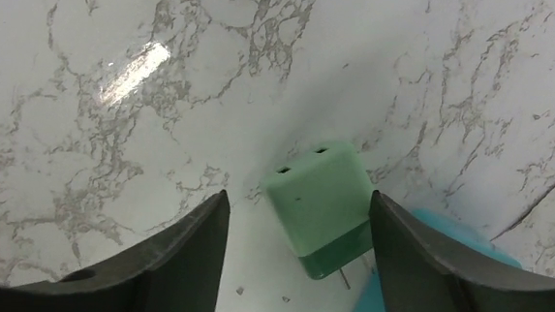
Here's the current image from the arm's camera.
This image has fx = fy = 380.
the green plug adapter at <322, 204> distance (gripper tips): 9 mm.
